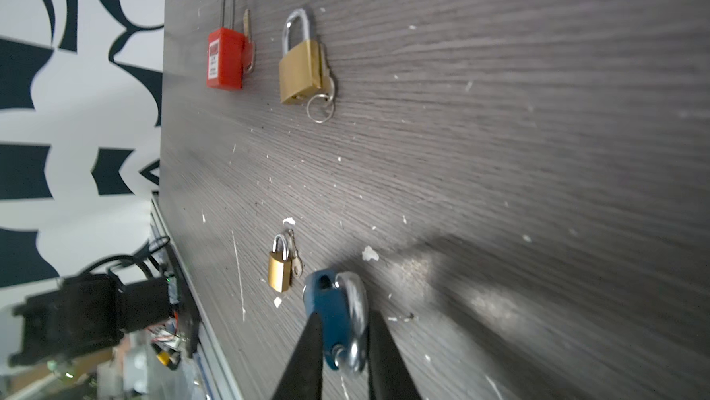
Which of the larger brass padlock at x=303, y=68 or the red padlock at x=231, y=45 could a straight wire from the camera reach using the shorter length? the larger brass padlock
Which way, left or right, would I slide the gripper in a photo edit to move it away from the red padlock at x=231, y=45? right
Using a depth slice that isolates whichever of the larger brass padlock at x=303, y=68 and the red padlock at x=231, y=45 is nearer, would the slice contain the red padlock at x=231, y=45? no
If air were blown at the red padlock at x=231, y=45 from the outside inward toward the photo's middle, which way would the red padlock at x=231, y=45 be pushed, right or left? right
